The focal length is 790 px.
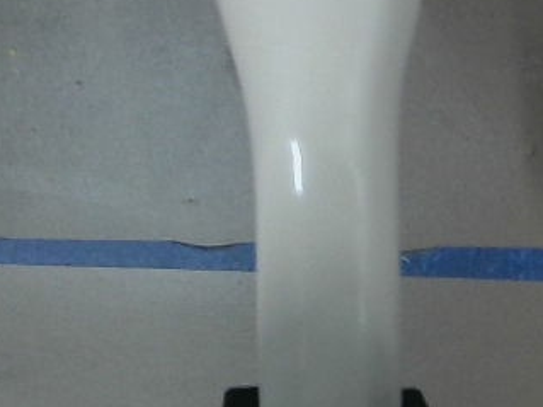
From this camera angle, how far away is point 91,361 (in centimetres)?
28.0

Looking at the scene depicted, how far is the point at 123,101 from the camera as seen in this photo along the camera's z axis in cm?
22.7

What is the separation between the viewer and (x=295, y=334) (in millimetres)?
124

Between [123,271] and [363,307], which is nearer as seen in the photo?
[363,307]

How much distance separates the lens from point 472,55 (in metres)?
0.189

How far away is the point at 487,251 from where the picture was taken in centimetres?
21.3

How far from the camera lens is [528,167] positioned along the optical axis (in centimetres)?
19.8

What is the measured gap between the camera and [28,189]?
0.830ft

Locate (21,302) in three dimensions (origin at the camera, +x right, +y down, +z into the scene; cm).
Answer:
(-8.7, 3.4, 27.7)

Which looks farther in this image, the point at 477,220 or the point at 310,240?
the point at 477,220

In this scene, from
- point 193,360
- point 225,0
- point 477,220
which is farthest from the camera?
point 193,360

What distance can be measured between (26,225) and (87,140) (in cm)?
4.3

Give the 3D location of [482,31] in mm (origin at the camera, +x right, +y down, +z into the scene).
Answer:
(50, -41, 186)

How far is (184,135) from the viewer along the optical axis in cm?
22.6

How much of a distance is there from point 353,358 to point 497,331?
11.2 cm

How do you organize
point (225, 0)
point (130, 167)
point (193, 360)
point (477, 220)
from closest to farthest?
point (225, 0) → point (477, 220) → point (130, 167) → point (193, 360)

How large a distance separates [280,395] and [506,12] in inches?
4.22

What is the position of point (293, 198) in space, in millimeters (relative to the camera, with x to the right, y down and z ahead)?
(3, -1, 120)

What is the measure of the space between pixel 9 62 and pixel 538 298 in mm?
166

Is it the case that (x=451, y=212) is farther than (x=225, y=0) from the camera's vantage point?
Yes

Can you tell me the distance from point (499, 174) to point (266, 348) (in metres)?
0.099

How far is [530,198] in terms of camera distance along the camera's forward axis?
0.202 m

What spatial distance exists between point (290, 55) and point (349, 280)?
3.5 cm
